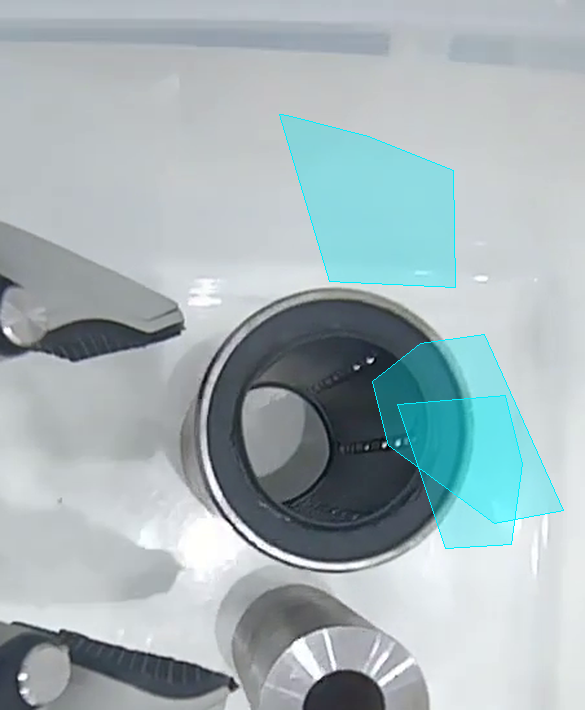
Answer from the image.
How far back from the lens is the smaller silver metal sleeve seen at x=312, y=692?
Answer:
~125mm
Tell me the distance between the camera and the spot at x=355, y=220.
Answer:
~187mm
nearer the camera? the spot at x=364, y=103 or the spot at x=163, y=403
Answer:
the spot at x=364, y=103
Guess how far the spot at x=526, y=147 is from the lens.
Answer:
~148mm
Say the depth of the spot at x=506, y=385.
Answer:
~196mm
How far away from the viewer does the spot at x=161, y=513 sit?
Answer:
~170mm
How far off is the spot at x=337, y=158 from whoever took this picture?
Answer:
~153mm
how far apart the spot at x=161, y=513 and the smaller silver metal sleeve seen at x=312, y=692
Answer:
~68mm
